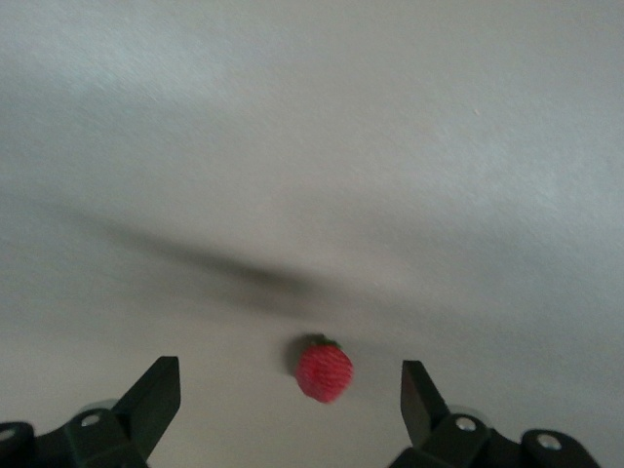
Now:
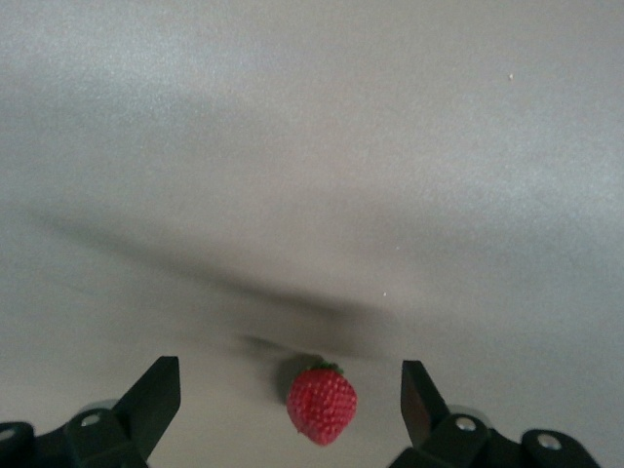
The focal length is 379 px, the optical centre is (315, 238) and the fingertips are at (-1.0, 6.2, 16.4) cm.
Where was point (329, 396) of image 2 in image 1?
[331, 365]
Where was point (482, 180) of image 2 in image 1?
[453, 193]
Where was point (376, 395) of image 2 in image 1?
[368, 366]
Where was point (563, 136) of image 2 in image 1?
[517, 160]
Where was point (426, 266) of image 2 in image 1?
[409, 261]
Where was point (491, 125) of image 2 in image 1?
[461, 149]
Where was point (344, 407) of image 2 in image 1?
[343, 374]
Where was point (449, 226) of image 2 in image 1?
[427, 228]
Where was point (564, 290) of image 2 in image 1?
[518, 281]
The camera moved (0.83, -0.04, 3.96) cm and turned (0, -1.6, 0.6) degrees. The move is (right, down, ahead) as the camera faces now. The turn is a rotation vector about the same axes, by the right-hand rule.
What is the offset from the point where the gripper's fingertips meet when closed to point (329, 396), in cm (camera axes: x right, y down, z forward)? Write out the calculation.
Match in image 1: (331, 365)
Lens distortion: small
Corrected for the turn = (331, 365) rotated by (0, 1.6, -0.6) degrees = (343, 365)
Disparity in y = 365 - 396 = -31 px
Pixels from centre = 365 - 238 = 127 px
Depth = (focal length × move down - pixels from centre × move ahead) / disparity = (379 × (-0.04) - 127 × 3.96) / (-31) = (-15.16 - 502.92) / (-31) = -518.08 / (-31) = 16.7 cm
Right of the camera = (x - centre x) × depth / focal length = (329 - 315) × 16.7 / 379 = 0.6 cm
Down from the camera = (y - centre y) × depth / focal length = (396 - 238) × 16.7 / 379 = 7.0 cm
From the fingertips = (right, down, depth) - fingertips = (0.6, 7.0, 16.7) - (-1.0, 6.2, 16.4) = (1.6, 0.8, 0.3) cm
Would closing now pinch that exact spot? yes
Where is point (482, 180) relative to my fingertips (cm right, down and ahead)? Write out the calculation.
Match in image 1: (453, 193)
Lens distortion: small
Corrected for the turn = (453, 193) rotated by (0, 1.6, -0.6) degrees = (465, 191)
Disparity in x = 465 - 482 = -17 px
Pixels from centre = 465 - 315 = 150 px
Depth = (focal length × move right - pixels from centre × move ahead) / disparity = (379 × 0.83 - 150 × 3.96) / (-17) = (314.57 - 594) / (-17) = -279.43 / (-17) = 16.4 cm
Right of the camera = (x - centre x) × depth / focal length = (482 - 315) × 16.4 / 379 = 7.2 cm
Down from the camera = (y - centre y) × depth / focal length = (180 - 238) × 16.4 / 379 = -2.5 cm
From the fingertips = (right, down, depth) - fingertips = (7.2, -2.5, 16.4) - (-1.0, 6.2, 16.4) = (8.2, -8.7, 0.0) cm
Would closing now pinch that exact spot? no
